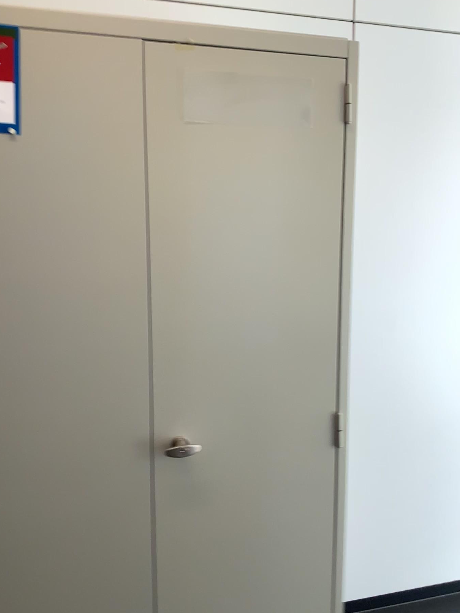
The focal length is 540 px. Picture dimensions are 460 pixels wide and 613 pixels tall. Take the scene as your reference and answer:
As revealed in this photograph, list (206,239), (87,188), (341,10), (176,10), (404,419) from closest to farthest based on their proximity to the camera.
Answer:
(87,188)
(206,239)
(176,10)
(341,10)
(404,419)

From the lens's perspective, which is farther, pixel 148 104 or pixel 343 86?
pixel 343 86

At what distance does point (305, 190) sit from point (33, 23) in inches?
26.5

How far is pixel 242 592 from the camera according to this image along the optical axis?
1379 mm

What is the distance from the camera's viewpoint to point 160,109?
1.17m

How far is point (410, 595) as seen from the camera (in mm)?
2144

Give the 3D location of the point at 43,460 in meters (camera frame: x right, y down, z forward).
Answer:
(-0.41, 0.34, 1.21)

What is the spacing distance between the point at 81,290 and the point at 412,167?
129 cm

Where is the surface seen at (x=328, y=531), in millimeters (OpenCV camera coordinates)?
(259, 590, 1422)

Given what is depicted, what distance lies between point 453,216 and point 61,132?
4.72ft

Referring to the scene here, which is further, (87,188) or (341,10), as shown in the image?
(341,10)

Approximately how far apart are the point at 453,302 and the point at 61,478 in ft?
4.93

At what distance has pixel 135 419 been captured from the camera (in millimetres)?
1250

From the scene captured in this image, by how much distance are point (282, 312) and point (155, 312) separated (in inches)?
12.0

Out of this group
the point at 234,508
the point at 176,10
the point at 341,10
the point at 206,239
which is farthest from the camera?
the point at 341,10

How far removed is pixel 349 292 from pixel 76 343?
0.68m

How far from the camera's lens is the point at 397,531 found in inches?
82.5

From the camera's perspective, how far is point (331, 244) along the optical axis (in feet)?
4.31

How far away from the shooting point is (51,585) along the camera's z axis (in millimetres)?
1249

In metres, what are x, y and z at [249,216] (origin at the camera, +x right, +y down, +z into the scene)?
(0.05, -0.21, 1.25)

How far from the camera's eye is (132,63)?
1.15 m

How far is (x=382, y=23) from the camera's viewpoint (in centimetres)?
180

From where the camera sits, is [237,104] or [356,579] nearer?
[237,104]
